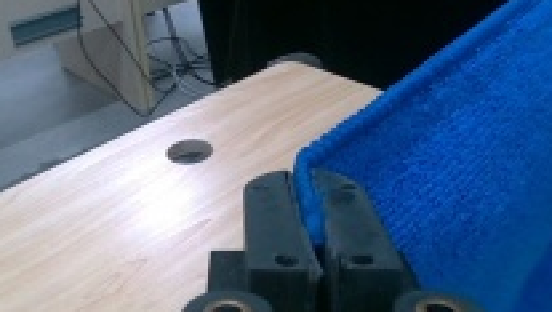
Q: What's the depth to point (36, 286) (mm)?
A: Point (36, 286) sits about 449 mm away.
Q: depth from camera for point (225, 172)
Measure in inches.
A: Roughly 23.0 in from the viewpoint.
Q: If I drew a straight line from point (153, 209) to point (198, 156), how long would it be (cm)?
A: Estimated: 10.0 cm.
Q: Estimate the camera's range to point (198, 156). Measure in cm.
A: Maybe 61.3 cm.
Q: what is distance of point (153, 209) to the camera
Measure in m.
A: Point (153, 209) sits about 0.532 m away.
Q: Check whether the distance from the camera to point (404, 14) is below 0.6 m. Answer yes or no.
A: No.
